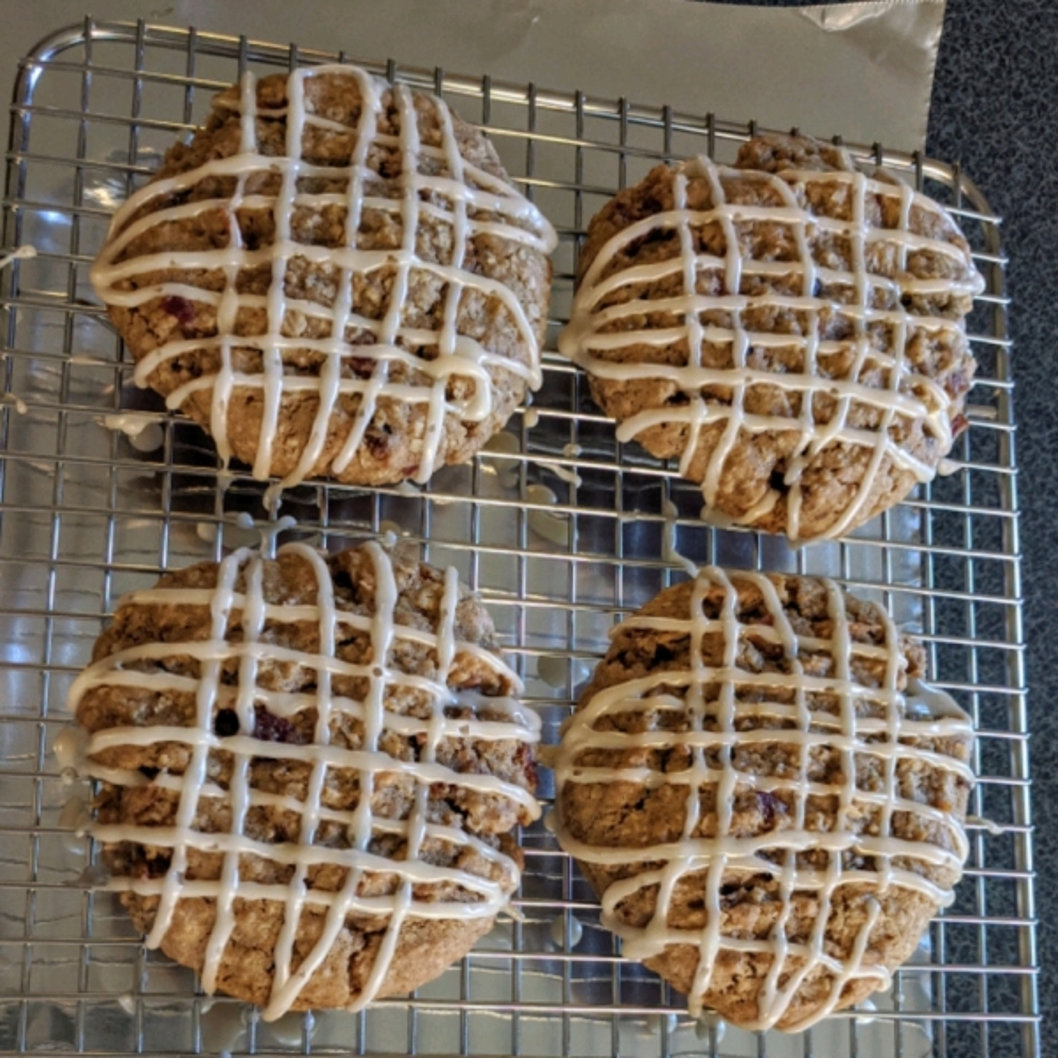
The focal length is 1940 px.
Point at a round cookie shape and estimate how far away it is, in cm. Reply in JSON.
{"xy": [307, 773], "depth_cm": 36.5}
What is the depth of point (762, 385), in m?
0.396
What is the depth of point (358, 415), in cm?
37.8
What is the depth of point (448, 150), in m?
0.394
